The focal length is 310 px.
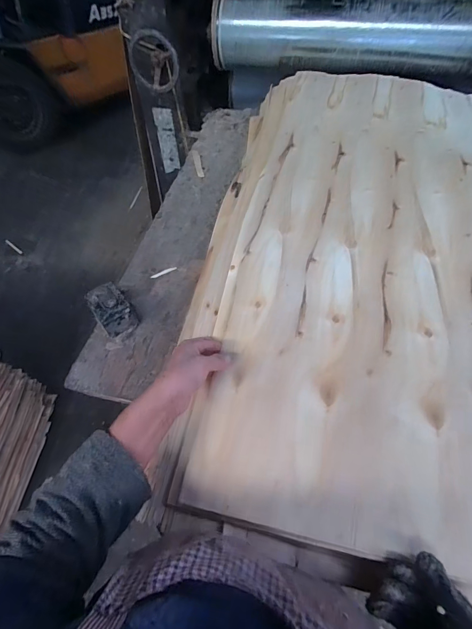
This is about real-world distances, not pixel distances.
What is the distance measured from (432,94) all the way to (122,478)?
1211 millimetres

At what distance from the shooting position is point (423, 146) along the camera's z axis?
2.478 feet

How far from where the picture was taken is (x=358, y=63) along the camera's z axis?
3.373 ft

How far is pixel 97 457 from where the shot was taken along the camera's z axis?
1.045 ft

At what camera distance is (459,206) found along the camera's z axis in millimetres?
624

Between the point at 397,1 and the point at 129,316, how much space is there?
1.202 meters

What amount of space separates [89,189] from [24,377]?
5.042 ft

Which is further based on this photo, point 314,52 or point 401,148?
point 314,52

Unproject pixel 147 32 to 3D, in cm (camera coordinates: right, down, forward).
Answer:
(-25.1, -79.9, 88.9)

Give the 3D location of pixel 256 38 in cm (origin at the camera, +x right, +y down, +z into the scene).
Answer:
(6.7, -91.6, 104.2)

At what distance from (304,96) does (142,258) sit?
2.149ft

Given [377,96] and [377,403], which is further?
[377,96]

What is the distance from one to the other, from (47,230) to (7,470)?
59.28 inches

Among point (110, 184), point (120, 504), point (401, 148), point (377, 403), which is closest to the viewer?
point (120, 504)

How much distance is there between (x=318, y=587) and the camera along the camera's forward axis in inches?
11.58

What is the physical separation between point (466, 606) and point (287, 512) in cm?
17.8

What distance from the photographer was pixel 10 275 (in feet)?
5.854

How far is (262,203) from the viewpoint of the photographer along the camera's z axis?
2.132 feet

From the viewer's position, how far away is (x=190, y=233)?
2.861 feet

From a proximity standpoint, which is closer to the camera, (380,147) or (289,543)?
(289,543)

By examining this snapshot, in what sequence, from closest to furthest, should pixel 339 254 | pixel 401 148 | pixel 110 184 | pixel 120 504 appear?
1. pixel 120 504
2. pixel 339 254
3. pixel 401 148
4. pixel 110 184

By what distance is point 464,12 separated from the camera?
91.6 cm

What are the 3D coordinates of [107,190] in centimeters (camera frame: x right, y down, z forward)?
(-89.9, -86.5, 218.6)
